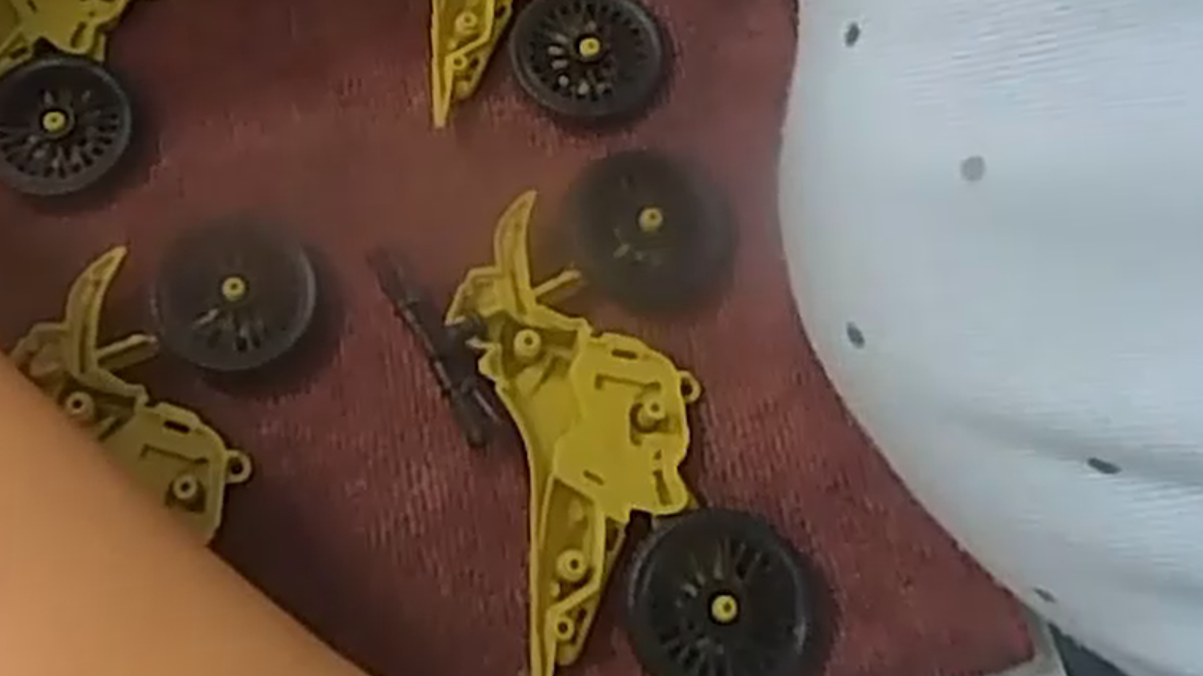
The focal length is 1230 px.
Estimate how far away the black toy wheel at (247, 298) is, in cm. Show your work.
Edges: (152, 298), (321, 298)
True span ≈ 3.8 cm
Span in the image = 321 - 152 = 169 px
Depth = focal length · true span / span in the image = 1230 · 3.8 / 169 = 27.7 cm
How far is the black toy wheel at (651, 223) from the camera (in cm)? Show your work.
Edges: (566, 232), (736, 232)
True span ≈ 3.9 cm
Span in the image = 736 - 566 = 170 px
Depth = focal length · true span / span in the image = 1230 · 3.9 / 170 = 28.2 cm
